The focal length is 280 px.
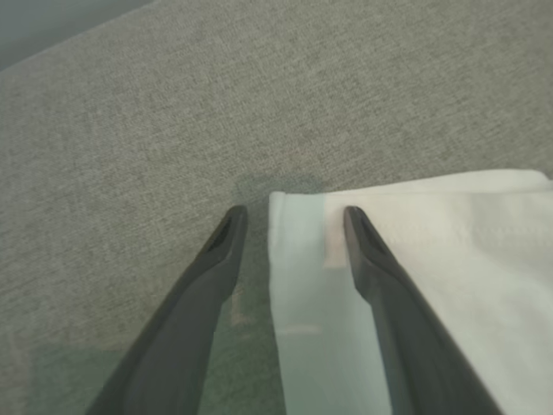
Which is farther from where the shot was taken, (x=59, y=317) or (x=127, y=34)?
(x=127, y=34)

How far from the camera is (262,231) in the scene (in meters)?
0.10

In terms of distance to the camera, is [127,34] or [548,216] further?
[127,34]

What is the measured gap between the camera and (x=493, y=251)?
9.6cm

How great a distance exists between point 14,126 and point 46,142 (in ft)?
0.06

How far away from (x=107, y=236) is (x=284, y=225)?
0.211ft

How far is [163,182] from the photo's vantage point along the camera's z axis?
0.11 meters

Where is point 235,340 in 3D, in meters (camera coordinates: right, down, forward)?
(-0.014, 0.045, 0.097)

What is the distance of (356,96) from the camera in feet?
0.35

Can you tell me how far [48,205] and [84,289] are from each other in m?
0.04

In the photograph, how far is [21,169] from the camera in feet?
0.36

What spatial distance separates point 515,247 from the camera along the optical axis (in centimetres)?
9.5

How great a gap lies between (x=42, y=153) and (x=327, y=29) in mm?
126

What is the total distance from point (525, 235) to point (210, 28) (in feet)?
0.49

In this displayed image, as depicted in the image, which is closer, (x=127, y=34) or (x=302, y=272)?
(x=302, y=272)

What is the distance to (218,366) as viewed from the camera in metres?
0.10

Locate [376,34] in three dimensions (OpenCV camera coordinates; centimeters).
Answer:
(4.2, -7.3, 11.3)

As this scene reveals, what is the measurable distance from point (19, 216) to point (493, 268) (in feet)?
0.57

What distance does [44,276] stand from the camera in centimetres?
10.3

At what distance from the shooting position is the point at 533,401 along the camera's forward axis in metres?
0.09

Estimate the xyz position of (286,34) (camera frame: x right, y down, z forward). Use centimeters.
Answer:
(0.4, -7.4, 11.6)
